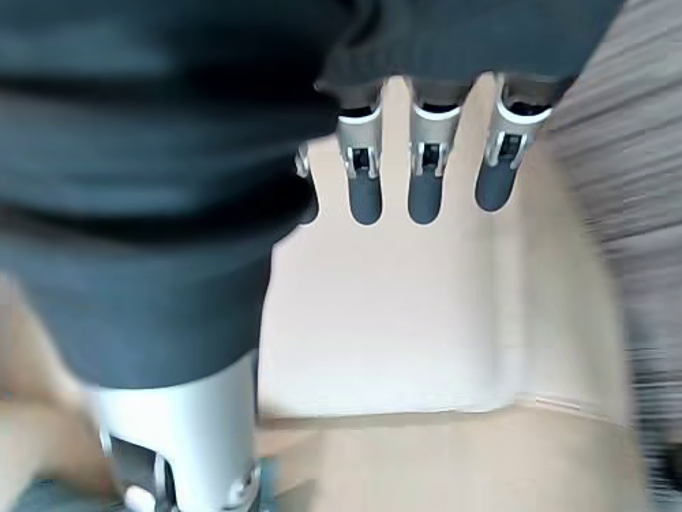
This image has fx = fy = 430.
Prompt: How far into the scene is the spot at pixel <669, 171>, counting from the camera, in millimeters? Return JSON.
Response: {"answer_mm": 610}

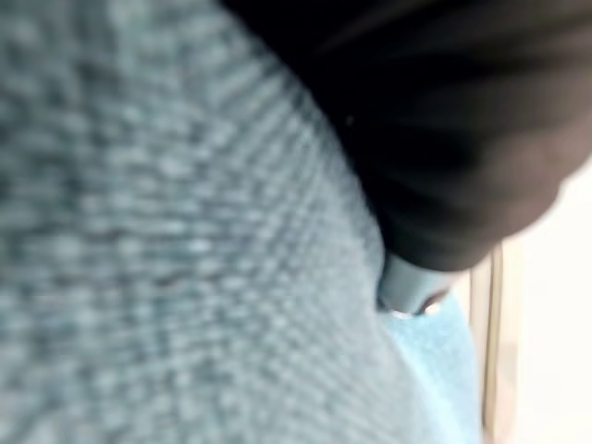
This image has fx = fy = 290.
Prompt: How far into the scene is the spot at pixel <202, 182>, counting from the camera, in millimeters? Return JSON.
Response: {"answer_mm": 48}

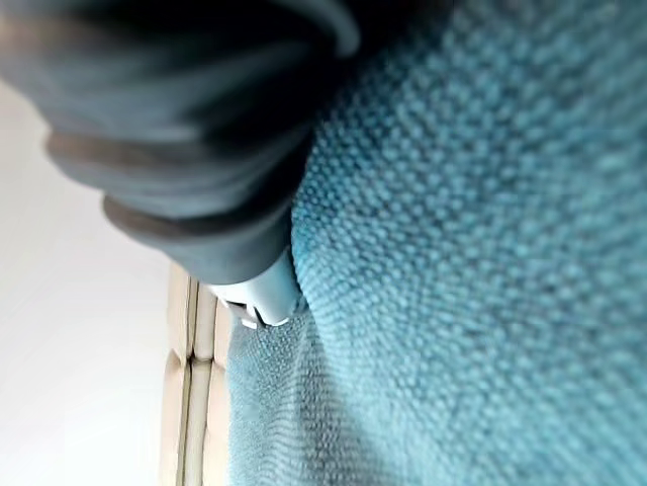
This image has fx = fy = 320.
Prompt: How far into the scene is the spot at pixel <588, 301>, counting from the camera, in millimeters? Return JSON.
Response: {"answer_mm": 61}

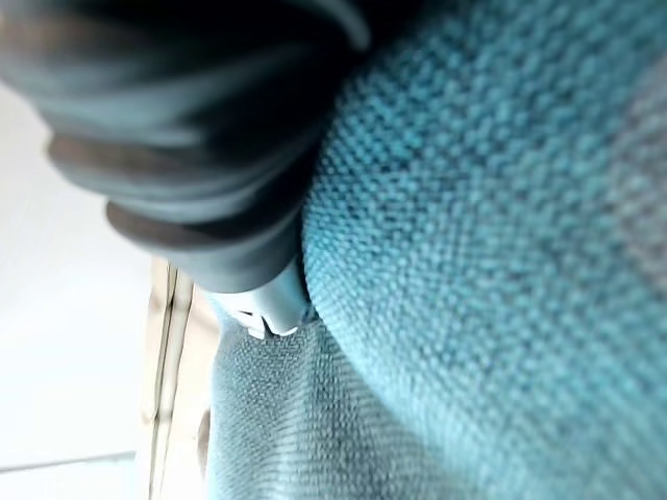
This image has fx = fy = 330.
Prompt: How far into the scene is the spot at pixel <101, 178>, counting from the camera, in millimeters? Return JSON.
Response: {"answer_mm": 60}

